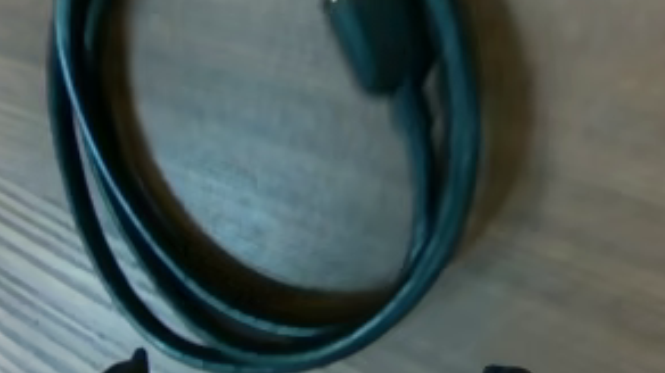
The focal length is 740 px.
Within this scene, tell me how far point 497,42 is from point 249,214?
0.070 m

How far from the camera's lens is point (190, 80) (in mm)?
166

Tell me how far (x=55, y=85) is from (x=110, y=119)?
0.016 metres

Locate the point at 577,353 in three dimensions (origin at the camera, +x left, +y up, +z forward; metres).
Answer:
(-0.045, -0.031, 0.140)

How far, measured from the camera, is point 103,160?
0.177 metres

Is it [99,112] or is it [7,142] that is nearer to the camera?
[99,112]

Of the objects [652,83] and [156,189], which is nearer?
[652,83]

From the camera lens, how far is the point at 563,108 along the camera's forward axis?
127 millimetres

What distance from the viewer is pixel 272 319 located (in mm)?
169

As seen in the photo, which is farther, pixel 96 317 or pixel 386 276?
pixel 96 317

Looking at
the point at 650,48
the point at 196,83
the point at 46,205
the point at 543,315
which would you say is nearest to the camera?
the point at 650,48

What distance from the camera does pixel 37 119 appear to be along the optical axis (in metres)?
0.196

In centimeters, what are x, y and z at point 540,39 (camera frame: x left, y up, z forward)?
(-3.6, 2.5, 12.5)

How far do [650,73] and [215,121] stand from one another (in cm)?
9.1

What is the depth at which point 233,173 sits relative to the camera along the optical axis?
0.168 m

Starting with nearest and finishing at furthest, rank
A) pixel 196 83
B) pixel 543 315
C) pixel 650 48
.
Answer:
pixel 650 48 → pixel 543 315 → pixel 196 83

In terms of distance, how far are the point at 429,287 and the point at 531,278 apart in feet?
0.065

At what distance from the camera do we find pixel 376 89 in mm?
126

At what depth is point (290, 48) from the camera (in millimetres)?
151

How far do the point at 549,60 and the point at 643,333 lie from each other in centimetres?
5.1

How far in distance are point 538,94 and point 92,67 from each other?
0.105m

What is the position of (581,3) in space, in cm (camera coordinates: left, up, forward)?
(-4.1, 3.0, 12.0)

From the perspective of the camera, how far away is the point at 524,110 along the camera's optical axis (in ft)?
0.428
